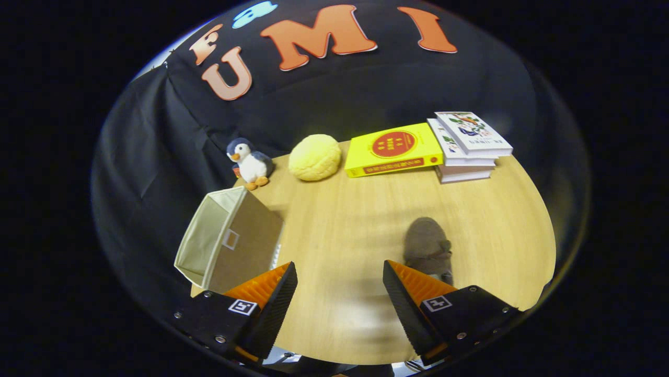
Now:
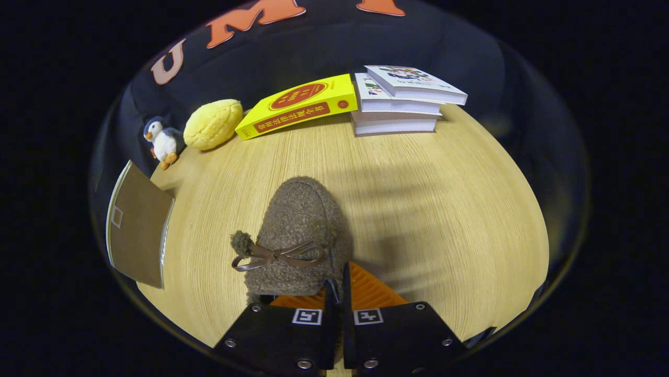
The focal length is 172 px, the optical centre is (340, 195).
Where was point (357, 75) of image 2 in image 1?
[431, 123]
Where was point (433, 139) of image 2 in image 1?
[488, 184]
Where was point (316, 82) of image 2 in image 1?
[403, 130]
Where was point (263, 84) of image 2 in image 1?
[346, 119]
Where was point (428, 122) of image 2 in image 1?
[486, 171]
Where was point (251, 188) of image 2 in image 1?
[374, 219]
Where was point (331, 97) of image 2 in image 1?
[426, 154]
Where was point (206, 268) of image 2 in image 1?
[336, 278]
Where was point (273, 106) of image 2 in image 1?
[374, 151]
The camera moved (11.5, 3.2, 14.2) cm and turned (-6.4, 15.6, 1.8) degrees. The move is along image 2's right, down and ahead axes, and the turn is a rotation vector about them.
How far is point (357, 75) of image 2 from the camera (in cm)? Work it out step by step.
Match in image 1: (431, 123)
Lens distortion: too large to triangulate
Depth ≈ 34.0 cm
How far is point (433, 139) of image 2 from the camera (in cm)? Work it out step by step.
Match in image 1: (488, 184)
Lens distortion: too large to triangulate
Depth ≈ 26.2 cm
